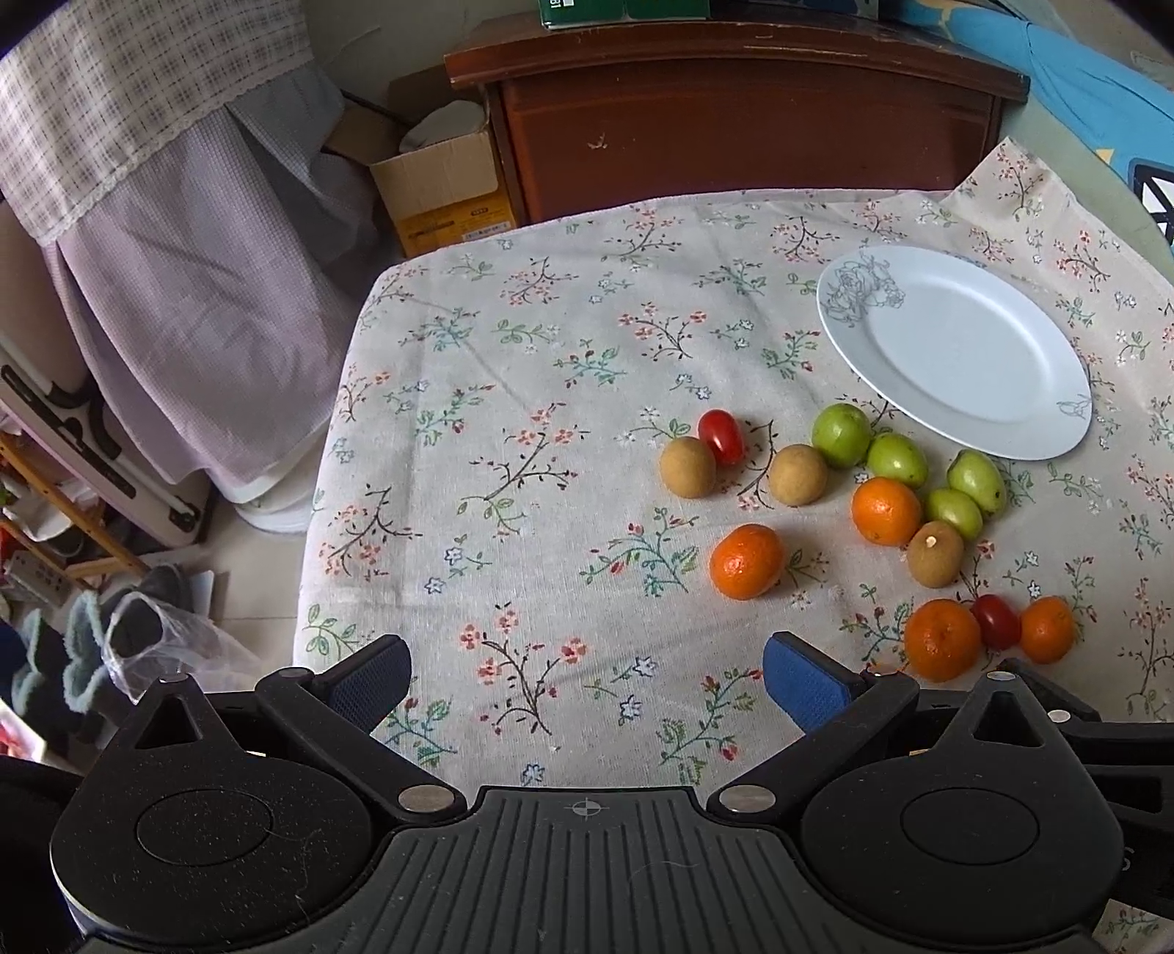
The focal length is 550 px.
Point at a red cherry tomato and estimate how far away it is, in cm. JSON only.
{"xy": [719, 428], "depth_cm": 25.7}
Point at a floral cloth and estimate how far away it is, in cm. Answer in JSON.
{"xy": [495, 518], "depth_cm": 26.3}
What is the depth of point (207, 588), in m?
0.643
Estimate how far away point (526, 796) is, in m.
0.062
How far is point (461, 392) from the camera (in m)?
0.314
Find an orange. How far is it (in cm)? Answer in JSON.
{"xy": [748, 561], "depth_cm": 20.6}
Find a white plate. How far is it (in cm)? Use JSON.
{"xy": [939, 336], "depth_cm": 29.3}
